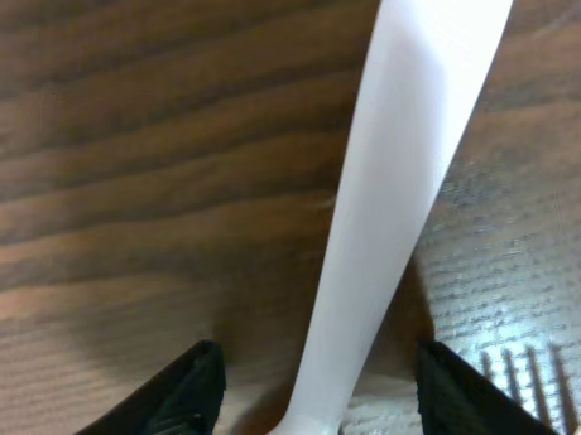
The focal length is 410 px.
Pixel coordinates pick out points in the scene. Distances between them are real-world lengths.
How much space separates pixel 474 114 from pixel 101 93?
77mm

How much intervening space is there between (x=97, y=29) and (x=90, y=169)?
0.095 ft

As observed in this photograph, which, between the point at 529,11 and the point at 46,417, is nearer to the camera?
the point at 529,11

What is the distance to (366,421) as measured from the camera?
0.100 metres

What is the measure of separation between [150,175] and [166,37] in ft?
0.094

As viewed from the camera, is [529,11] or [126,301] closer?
[529,11]

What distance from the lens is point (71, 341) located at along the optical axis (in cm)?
10.4

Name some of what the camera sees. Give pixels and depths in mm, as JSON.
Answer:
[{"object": "handle", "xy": [318, 401], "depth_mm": 100}]

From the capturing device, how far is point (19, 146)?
93 mm

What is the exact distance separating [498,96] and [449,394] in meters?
0.057

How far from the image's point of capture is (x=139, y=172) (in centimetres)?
9.1

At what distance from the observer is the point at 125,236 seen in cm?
9.5

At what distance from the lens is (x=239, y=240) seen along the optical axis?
92 millimetres

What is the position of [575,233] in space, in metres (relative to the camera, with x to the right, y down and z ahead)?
(0.061, 0.004, 0.084)

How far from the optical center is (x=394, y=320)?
0.305 feet

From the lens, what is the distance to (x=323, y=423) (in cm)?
10.1

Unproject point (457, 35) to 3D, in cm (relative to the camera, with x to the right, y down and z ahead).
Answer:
(3.1, -3.4, 7.4)
